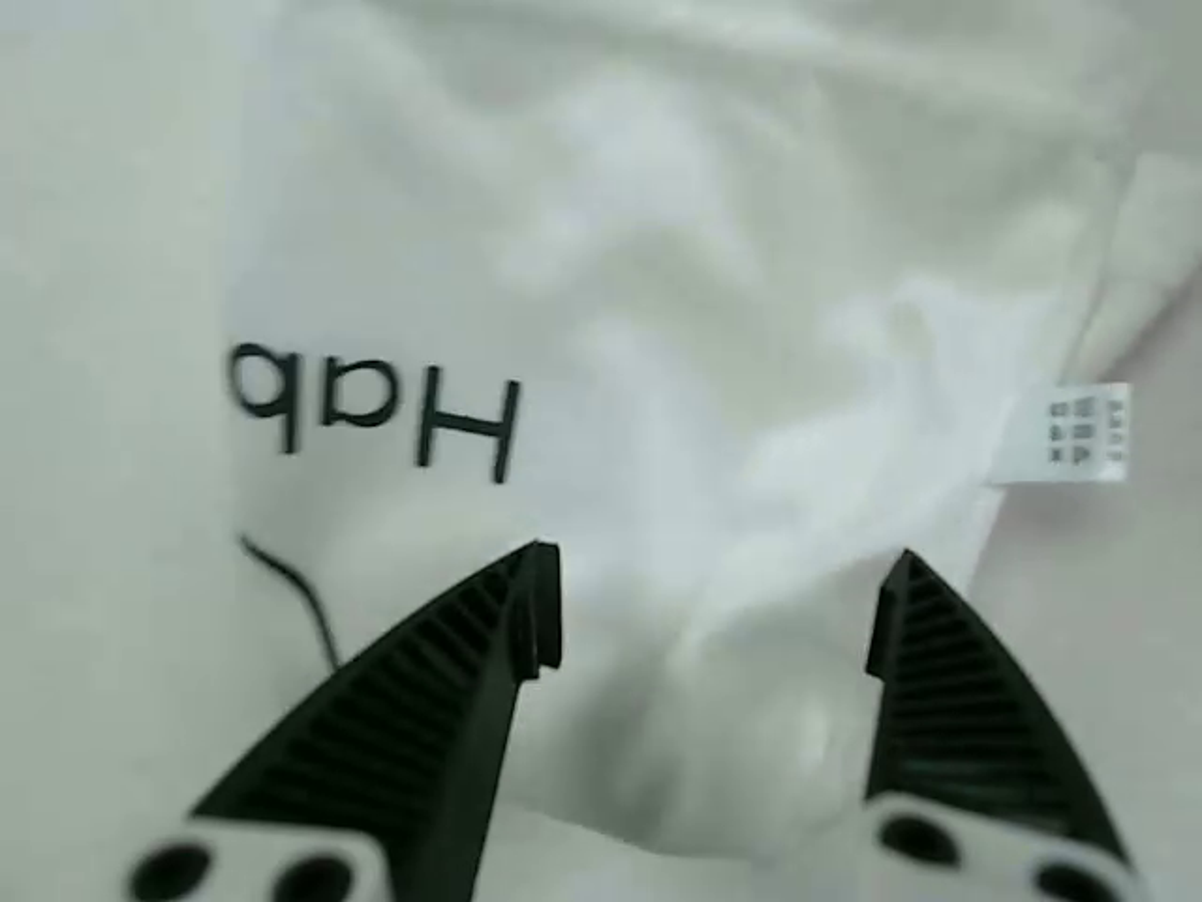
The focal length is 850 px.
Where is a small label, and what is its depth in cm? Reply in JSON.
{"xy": [1071, 431], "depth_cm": 15.9}
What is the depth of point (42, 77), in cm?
18.1
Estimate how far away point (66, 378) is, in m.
0.197
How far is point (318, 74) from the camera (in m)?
0.168
